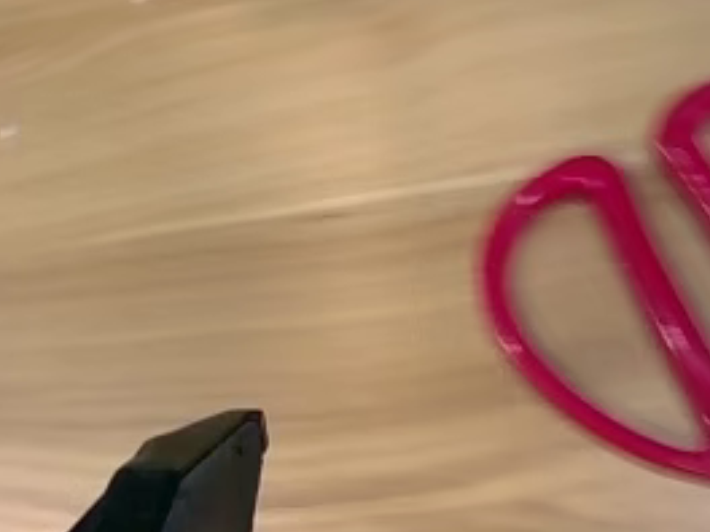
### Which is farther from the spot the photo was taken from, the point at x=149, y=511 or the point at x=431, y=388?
Probably the point at x=431, y=388.

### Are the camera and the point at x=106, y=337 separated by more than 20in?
No.

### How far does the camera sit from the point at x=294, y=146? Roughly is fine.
It's 11in away.

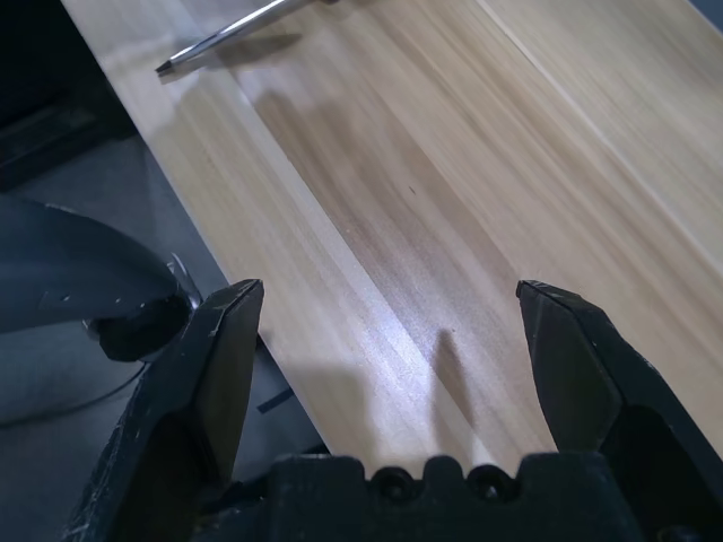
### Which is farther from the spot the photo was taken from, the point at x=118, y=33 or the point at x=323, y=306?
Probably the point at x=118, y=33.

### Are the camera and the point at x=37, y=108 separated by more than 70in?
No.

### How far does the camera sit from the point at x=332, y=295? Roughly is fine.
It's 8in away.

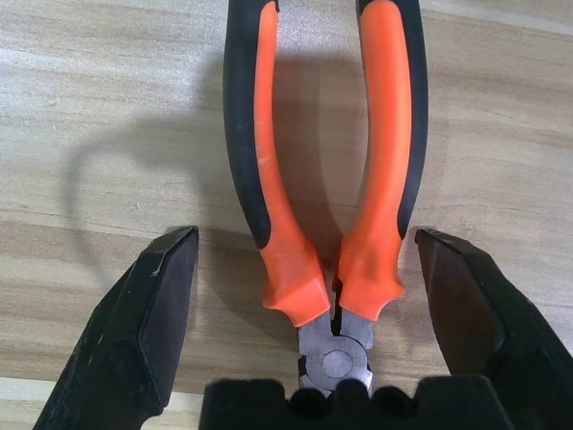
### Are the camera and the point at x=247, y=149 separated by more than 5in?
No.

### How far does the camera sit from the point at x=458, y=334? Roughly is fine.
It's 4in away.

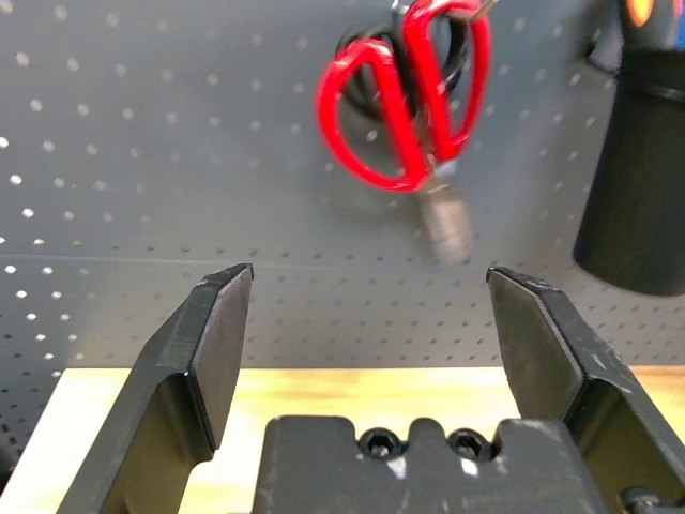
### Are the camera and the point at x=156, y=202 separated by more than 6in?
Yes.

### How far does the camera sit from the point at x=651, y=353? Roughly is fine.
It's 18in away.

